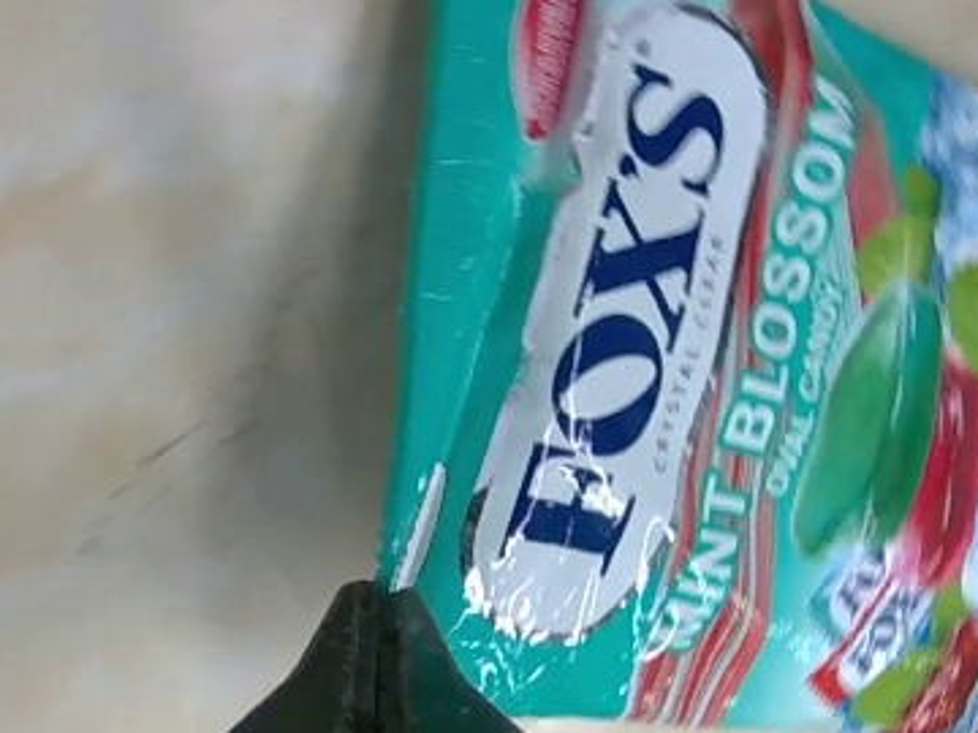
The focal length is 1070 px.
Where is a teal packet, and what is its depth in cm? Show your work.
Position in the image: (783, 316)
Edges: (737, 725), (820, 4)
Size in the image = sqrt((820 - 737)^2 + (725 - 4)^2) = 726 px
True size ≈ 12.5 cm
Distance from the camera = focal length * true size / size in the image = 1070 * 12.5 / 726 = 18.4 cm
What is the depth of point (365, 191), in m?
0.168
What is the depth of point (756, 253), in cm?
17.3
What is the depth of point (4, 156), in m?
0.149
